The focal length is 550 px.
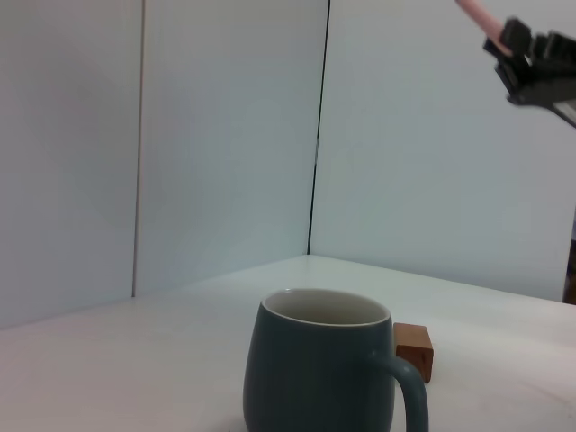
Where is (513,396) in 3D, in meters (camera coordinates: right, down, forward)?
(0.180, 0.139, 0.432)

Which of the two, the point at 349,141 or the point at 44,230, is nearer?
the point at 44,230

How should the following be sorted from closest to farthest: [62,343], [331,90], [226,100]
[62,343]
[226,100]
[331,90]

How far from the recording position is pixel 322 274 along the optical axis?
2.648 ft

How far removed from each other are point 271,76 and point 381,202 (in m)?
0.274

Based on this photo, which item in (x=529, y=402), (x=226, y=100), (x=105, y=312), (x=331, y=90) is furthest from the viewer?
(x=331, y=90)

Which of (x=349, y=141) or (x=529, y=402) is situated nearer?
(x=529, y=402)

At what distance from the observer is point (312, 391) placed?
0.292 metres

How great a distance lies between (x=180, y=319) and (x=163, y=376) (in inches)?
5.48

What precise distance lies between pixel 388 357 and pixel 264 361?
6.9 cm

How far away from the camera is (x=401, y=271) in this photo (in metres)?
0.873

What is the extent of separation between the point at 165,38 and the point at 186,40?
3.4 centimetres

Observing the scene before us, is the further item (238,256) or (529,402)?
(238,256)

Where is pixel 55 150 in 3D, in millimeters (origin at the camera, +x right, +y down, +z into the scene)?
(-207, -62, 504)

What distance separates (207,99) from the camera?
0.669 meters

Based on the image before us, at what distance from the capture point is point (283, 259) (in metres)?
0.889

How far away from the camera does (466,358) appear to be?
1.664ft

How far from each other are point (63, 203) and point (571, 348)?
0.519 meters

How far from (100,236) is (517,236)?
58.2cm

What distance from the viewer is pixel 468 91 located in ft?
2.675

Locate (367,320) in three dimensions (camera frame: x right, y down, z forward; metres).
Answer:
(0.053, 0.063, 0.338)

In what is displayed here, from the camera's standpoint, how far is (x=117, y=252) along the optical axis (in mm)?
587

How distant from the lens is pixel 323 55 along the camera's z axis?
35.31 inches
